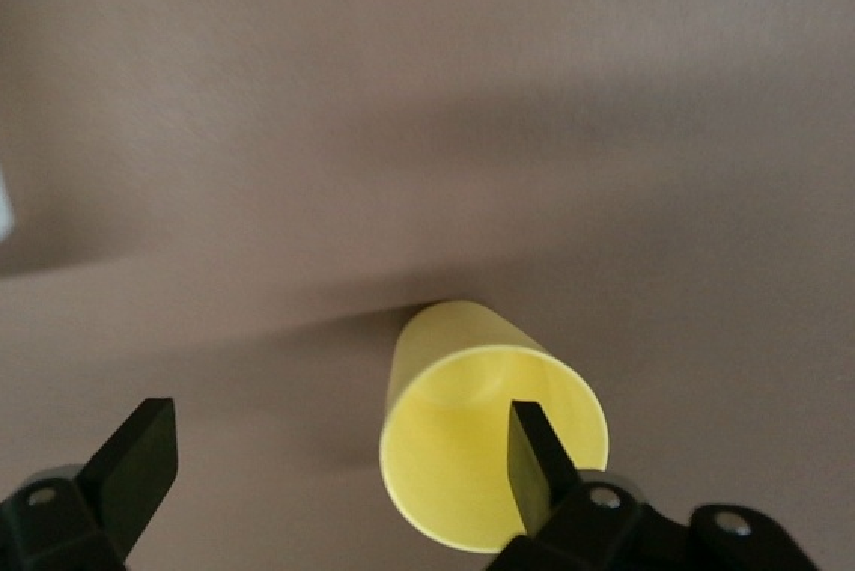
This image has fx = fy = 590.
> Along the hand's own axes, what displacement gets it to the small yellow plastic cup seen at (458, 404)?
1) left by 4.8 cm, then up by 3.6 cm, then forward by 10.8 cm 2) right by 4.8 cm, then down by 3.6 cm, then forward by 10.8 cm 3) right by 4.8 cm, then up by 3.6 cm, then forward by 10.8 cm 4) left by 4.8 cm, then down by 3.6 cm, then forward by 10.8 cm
2
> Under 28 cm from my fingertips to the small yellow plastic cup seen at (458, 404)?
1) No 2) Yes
2
